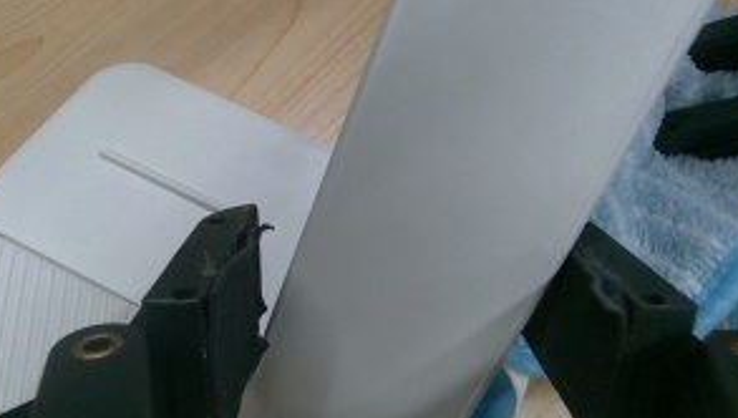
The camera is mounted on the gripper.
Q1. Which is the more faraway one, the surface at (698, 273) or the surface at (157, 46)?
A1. The surface at (157, 46).

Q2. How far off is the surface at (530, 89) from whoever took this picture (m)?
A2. Approximately 0.071 meters.

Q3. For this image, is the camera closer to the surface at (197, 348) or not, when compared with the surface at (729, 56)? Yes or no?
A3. Yes.

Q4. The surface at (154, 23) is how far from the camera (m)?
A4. Approximately 0.215 meters.

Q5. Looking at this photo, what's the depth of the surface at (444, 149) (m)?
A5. Approximately 0.075 meters.

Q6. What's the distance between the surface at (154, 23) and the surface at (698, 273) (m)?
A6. Approximately 0.213 meters.

